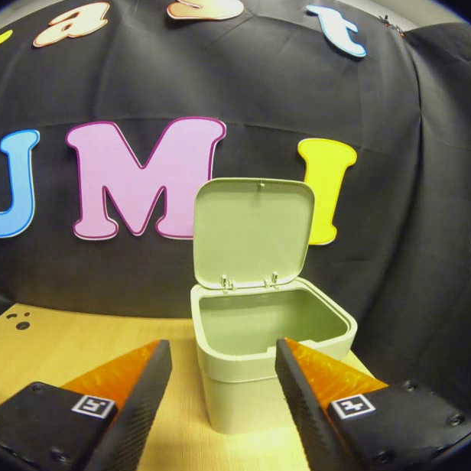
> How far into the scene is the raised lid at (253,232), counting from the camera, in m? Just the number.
0.371
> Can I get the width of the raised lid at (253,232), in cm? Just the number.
18.7
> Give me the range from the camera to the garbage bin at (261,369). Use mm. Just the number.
214
